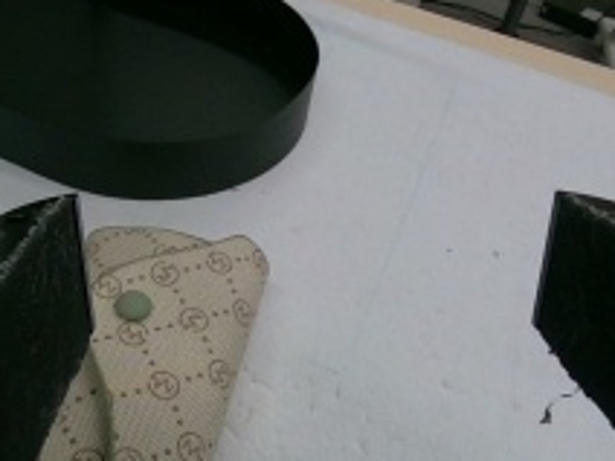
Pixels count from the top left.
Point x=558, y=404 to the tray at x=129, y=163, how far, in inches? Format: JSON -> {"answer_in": 7.0}
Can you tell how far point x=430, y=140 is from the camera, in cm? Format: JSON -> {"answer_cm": 31.9}
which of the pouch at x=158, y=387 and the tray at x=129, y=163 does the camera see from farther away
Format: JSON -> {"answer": "tray"}
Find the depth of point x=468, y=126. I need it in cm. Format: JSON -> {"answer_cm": 33.4}
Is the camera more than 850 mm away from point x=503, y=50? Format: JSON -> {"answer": false}
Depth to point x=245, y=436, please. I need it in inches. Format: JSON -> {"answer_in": 7.4}
